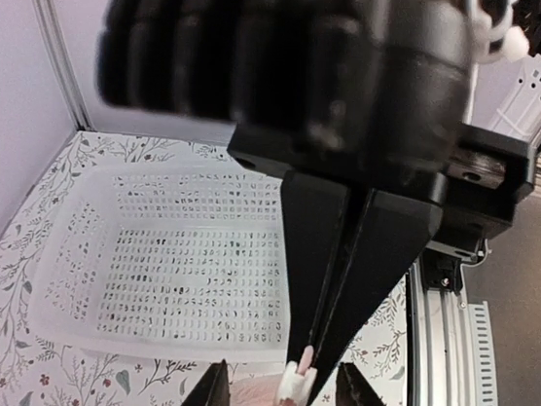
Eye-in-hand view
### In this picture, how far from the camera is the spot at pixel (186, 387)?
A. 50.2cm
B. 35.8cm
B

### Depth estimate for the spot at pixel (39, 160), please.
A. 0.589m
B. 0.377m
A

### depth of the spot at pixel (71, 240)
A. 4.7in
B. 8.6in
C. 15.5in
C

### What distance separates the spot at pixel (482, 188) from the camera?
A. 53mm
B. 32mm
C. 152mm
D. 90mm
D

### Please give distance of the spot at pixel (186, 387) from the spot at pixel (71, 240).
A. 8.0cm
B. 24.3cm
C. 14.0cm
B

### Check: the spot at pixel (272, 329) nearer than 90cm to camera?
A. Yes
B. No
A

